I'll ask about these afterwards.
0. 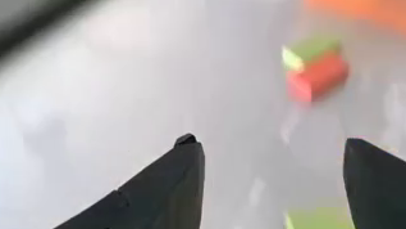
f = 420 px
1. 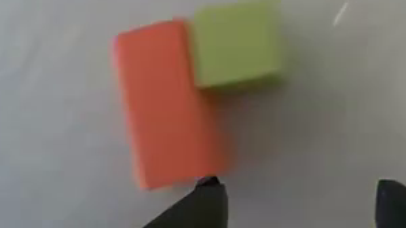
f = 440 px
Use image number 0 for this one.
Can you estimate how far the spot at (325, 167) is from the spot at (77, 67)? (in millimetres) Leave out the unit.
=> 252
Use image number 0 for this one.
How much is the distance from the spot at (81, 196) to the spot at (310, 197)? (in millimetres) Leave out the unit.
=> 170
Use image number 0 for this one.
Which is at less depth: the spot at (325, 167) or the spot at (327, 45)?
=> spot at (325, 167)
